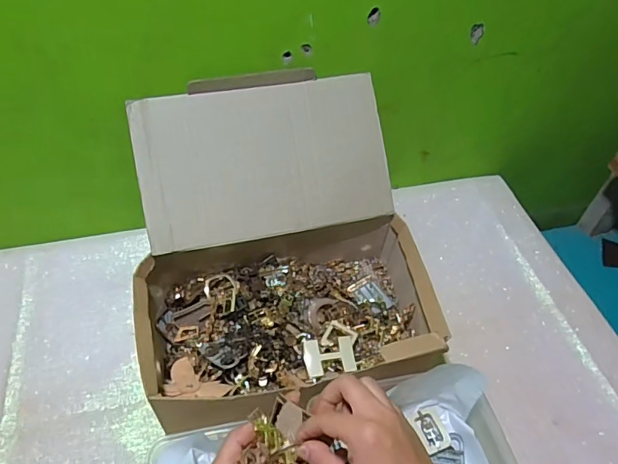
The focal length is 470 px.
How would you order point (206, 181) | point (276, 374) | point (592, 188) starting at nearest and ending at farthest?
point (276, 374), point (206, 181), point (592, 188)

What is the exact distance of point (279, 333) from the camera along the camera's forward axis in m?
0.57

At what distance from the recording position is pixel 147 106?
22.85 inches

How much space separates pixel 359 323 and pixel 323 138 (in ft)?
0.81

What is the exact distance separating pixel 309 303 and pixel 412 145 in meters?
0.31

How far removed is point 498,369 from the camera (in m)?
0.62

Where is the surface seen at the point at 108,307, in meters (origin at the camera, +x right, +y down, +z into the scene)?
(-0.273, 0.103, 0.646)

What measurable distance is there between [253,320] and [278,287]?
0.210ft

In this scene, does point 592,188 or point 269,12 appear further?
point 592,188

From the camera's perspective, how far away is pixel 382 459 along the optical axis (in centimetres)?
32.1

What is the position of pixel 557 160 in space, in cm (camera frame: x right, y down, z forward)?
(49.7, -14.2, 94.7)

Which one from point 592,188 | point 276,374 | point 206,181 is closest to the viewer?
point 276,374

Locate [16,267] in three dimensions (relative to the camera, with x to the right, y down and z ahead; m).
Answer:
(-0.420, 0.050, 0.680)

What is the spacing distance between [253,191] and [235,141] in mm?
68

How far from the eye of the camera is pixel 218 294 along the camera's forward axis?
2.029ft

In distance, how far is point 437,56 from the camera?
25.71 inches

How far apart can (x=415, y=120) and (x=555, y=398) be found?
424 millimetres

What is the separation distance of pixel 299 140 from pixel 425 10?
0.24 m

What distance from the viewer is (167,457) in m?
0.47

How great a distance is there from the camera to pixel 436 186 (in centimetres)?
82.8

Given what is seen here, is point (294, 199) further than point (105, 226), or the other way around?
point (105, 226)

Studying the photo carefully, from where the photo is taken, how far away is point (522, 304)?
2.219ft
